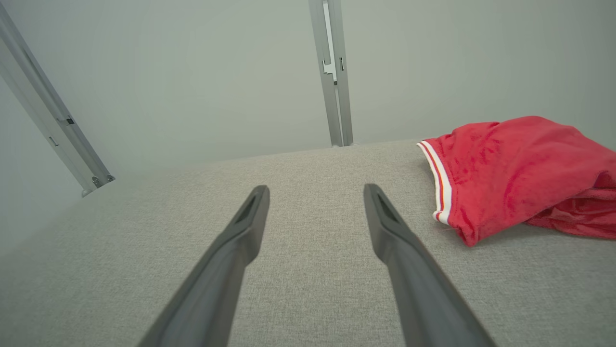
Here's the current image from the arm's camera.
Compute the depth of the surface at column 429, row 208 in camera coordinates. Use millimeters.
280 millimeters

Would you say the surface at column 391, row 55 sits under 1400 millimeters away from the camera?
Yes

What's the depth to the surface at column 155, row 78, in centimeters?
76.1 centimeters

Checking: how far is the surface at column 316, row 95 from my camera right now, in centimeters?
72.7 centimeters

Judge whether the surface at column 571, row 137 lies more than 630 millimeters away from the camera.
No

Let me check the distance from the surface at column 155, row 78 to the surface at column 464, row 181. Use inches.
35.2 inches

